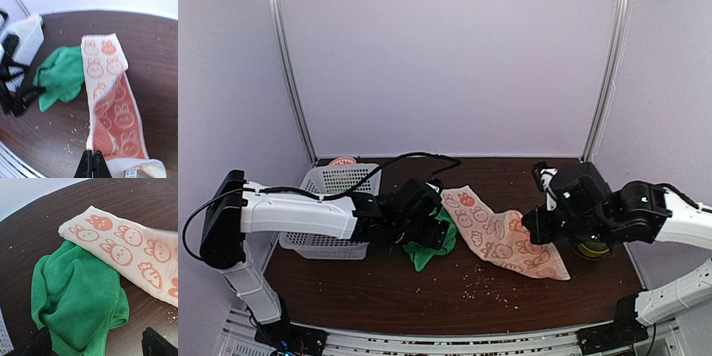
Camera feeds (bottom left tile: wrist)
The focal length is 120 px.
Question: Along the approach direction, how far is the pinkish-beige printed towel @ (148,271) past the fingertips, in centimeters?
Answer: 13.9 cm.

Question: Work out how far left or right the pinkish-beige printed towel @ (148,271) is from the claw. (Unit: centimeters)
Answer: Right 9.7 cm.

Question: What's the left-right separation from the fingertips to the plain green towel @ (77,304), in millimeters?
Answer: Left 25 mm.

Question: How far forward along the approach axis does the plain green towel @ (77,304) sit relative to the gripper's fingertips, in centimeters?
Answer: 6.5 cm.

